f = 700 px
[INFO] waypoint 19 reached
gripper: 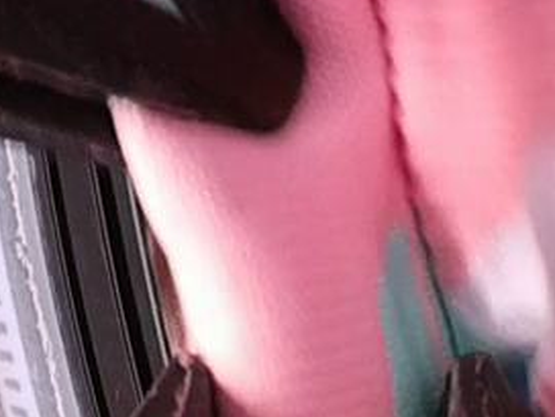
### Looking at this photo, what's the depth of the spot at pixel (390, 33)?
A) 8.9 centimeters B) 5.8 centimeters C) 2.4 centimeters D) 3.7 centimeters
A

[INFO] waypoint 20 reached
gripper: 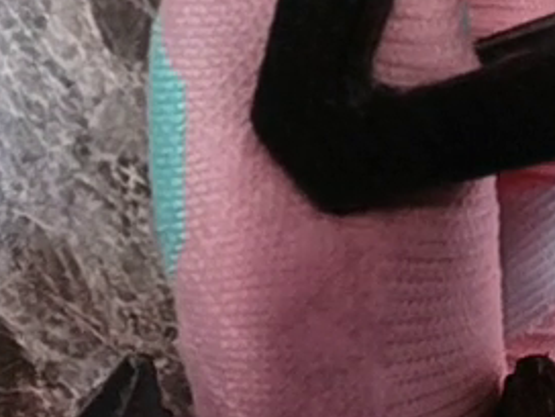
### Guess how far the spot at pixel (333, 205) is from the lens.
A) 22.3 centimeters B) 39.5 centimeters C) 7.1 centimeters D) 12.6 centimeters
C

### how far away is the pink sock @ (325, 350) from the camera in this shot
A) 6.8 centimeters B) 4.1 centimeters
A

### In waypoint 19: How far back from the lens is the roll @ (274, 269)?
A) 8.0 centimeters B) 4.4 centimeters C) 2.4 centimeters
A

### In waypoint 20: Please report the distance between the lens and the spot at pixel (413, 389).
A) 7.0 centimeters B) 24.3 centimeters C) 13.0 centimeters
A

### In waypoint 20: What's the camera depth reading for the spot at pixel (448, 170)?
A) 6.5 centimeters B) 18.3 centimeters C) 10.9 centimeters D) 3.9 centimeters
A

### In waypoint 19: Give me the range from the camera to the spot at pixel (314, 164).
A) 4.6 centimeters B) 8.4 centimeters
B

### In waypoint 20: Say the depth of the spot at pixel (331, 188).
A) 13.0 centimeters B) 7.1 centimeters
B

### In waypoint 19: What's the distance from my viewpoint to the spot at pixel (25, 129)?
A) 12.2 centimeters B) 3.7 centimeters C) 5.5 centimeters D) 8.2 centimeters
D

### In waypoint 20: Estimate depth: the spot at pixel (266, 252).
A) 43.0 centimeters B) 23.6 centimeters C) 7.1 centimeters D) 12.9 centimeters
C

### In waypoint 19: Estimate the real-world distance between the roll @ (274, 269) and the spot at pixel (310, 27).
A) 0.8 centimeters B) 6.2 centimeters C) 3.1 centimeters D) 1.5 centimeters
C

